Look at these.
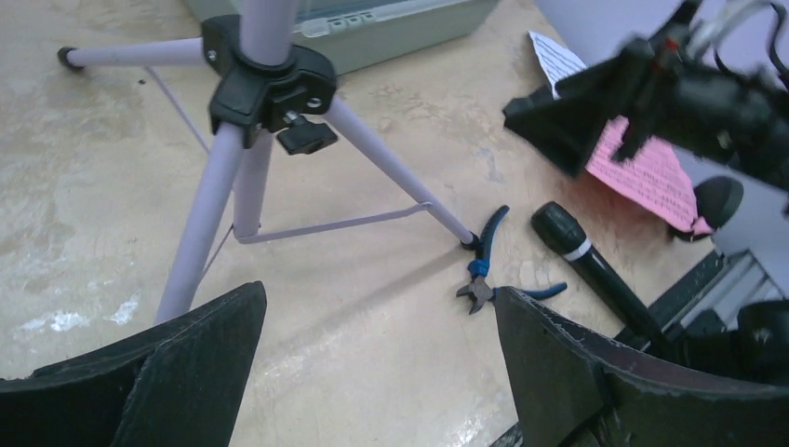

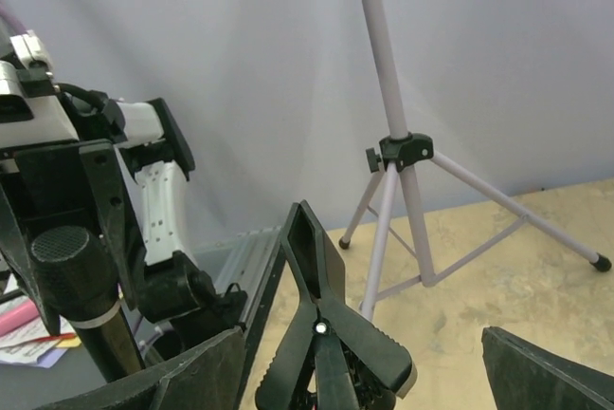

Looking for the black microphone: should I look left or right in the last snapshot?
Left.
